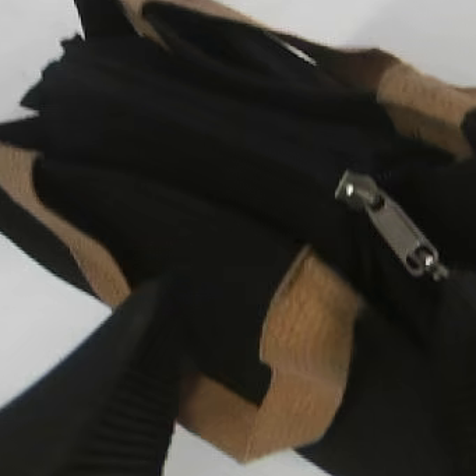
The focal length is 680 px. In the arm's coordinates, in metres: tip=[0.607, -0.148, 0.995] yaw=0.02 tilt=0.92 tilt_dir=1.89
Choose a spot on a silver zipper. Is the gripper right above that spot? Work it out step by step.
Silver zipper: pixel (388, 224)
Spot straight below the gripper: (474, 433)
Gap right in the image ≈ 0.002 m
Gap up in the image ≈ 0.042 m
Image right, in the arm's axes = (cos(yaw), sin(yaw)) = (cos(0.02), sin(0.02)) = (1.000, 0.020)
Image up, in the arm's axes = (-sin(yaw), cos(yaw)) = (-0.020, 1.000)
Move = gap right · image right + gap up · image up = 0.002 · (1.000, 0.020) + 0.042 · (-0.020, 1.000) = (0.001, 0.042) m
New position = tip + move = (0.607, -0.148) + (0.001, 0.042) = (0.608, -0.106) m
Distance to move = √(0.001² + 0.042²) = 0.042 m
Lined up (within 0.02 m)? 0.042 ≥ 0.02, so no
